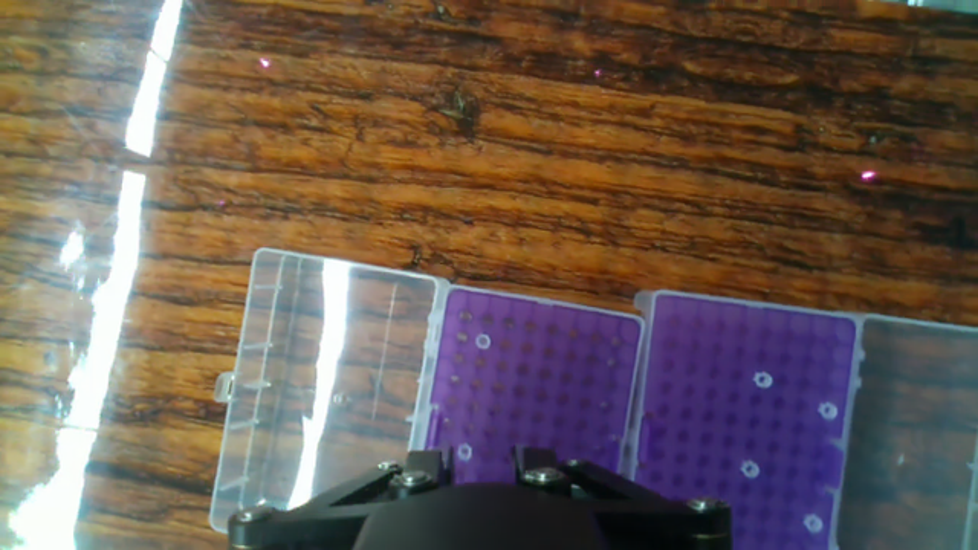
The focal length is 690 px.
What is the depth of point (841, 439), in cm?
27.4
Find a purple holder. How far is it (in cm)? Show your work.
Position in the image: (535, 372)
Endpoints: (435, 380), (626, 411)
Apparent size = √((626 - 435)² + (411 - 380)²) = 193 px
True size ≈ 7.8 cm
Distance = focal length × true size / apparent size = 690 × 7.8 / 193 = 27.9 cm
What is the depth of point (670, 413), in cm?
27.6
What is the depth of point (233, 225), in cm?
32.5
